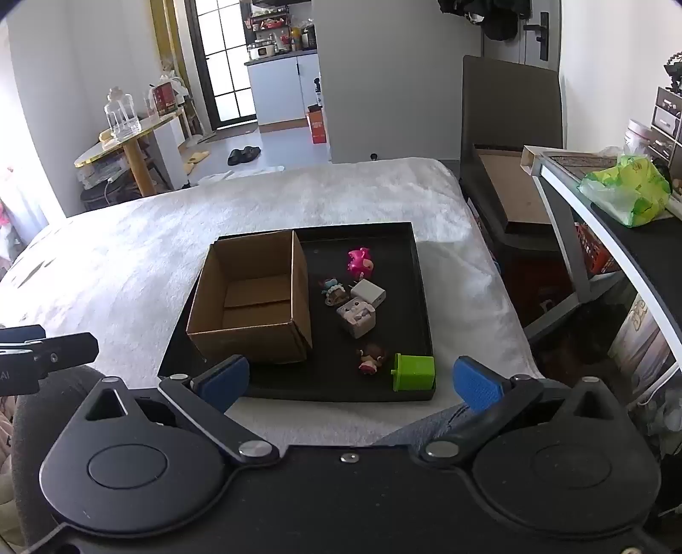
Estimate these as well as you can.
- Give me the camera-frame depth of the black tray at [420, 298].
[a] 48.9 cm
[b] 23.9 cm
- a
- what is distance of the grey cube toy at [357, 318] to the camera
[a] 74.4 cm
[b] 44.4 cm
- b
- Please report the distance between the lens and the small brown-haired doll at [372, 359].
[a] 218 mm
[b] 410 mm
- b
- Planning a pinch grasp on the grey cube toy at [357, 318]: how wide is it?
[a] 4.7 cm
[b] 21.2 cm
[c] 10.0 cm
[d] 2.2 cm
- a
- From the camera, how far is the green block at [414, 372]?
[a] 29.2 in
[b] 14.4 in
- b
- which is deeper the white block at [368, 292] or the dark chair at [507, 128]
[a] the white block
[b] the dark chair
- b
